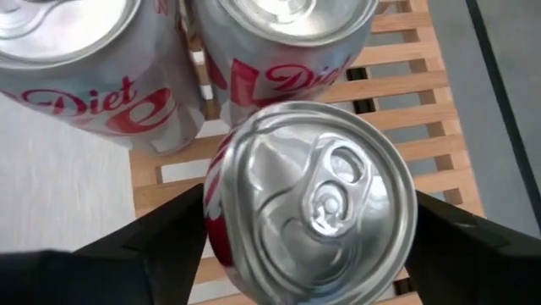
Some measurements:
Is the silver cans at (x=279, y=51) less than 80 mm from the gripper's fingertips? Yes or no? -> yes
